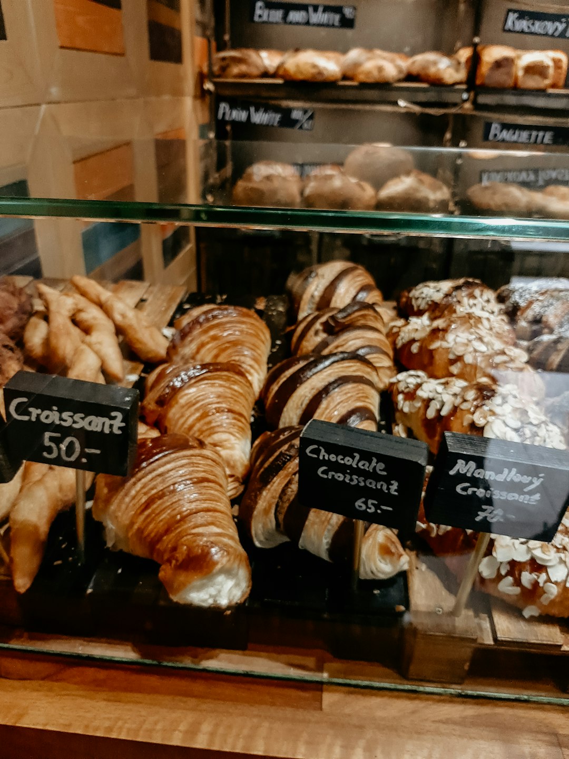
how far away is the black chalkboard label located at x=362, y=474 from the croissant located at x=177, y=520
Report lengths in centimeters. 13.5
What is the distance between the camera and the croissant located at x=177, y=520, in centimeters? 53.6
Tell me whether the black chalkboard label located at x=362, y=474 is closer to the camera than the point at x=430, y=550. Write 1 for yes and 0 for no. 1
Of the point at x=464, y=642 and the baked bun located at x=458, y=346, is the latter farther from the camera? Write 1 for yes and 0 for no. 1
